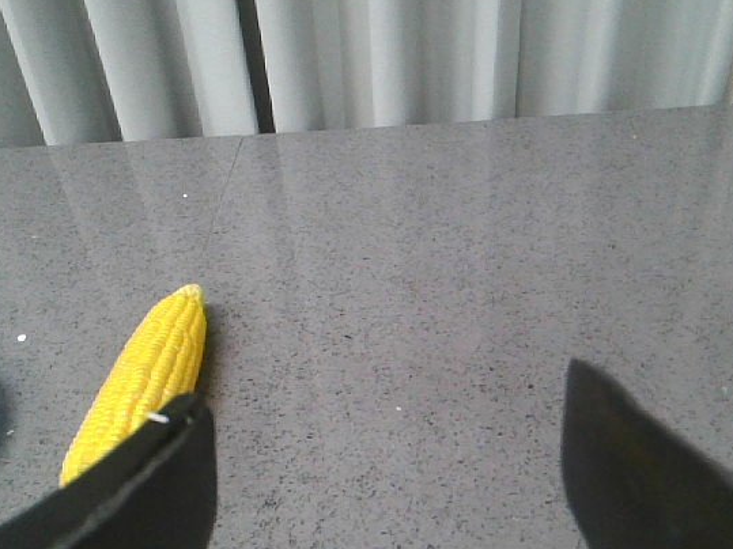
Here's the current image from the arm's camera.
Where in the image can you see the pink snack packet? This photo doesn't show any pink snack packet.
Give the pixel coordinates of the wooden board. I can't tell, because I don't see any wooden board.
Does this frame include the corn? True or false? True
